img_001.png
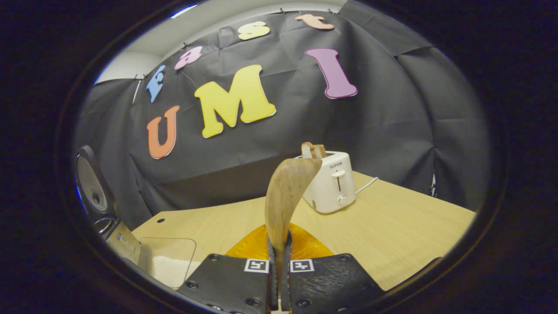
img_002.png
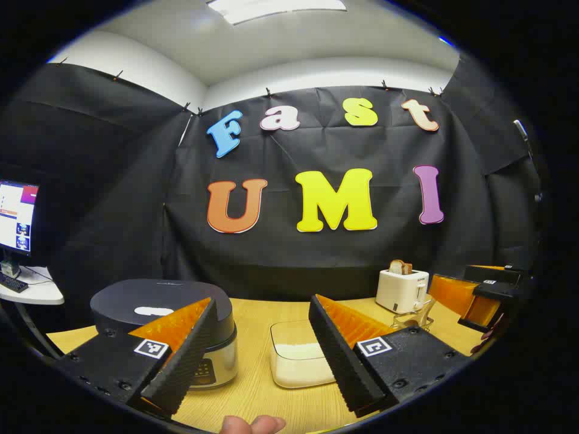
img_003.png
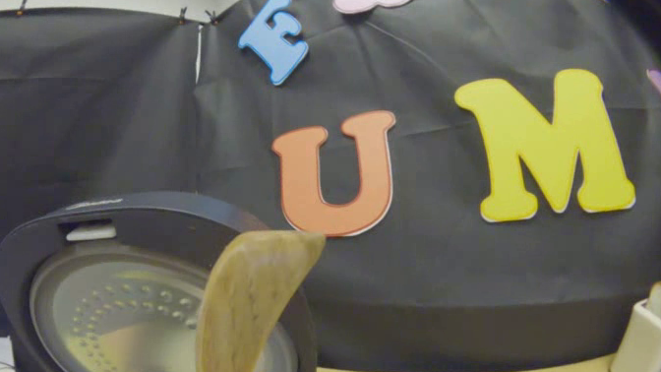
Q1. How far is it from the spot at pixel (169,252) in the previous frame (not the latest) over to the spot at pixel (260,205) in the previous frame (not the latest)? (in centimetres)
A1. 56.3

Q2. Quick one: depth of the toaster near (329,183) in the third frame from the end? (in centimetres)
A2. 34.0

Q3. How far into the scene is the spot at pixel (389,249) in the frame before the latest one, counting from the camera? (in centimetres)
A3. 65.6

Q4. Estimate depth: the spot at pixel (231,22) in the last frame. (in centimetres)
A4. 112.4

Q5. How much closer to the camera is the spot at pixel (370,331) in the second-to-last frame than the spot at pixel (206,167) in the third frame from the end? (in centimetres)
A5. 52.2

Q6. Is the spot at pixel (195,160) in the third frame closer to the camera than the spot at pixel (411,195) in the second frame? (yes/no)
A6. No

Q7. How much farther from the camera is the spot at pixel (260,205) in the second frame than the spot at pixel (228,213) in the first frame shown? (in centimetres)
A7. 28.4

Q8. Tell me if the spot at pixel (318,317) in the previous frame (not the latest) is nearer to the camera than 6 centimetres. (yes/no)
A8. No

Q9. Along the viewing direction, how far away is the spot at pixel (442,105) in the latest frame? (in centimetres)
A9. 67.5

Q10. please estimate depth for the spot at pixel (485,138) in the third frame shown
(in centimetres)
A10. 61.1

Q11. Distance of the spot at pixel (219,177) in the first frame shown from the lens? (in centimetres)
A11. 61.3

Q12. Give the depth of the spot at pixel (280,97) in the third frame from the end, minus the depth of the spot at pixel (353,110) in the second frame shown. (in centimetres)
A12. -24.4

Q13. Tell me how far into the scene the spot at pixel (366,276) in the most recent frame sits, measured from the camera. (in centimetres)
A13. 70.9

